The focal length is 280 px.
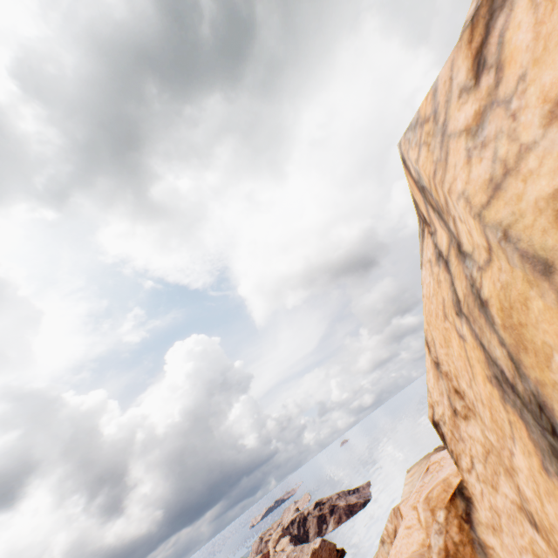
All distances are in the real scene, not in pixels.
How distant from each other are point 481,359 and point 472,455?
280 cm

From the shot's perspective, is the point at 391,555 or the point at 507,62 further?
the point at 391,555

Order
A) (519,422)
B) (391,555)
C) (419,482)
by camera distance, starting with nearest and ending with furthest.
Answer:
(519,422)
(391,555)
(419,482)

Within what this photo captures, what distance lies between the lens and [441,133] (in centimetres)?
316

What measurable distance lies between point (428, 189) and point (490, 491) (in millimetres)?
4917

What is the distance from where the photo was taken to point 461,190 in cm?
280

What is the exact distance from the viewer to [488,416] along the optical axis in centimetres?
383

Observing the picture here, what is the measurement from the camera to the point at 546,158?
5.74ft

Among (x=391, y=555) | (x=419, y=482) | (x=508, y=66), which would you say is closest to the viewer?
(x=508, y=66)

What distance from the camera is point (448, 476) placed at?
938cm

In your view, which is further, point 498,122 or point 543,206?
point 498,122

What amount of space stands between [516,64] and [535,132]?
0.56 m

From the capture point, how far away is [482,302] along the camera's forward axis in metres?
2.90

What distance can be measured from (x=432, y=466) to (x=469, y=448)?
792 cm

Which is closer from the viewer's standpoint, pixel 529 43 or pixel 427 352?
pixel 529 43

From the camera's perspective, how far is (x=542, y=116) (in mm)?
1757

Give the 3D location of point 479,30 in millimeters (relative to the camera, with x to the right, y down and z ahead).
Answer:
(1681, -2091, 2344)

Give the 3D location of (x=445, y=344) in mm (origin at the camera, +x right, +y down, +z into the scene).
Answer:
(3021, 1197, 5074)

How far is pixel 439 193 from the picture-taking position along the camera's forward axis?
3.45m

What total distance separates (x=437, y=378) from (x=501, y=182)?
520 cm

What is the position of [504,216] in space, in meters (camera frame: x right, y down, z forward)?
(1.76, -0.49, 2.18)

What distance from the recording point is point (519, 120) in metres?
1.96

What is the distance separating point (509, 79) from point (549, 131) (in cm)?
62
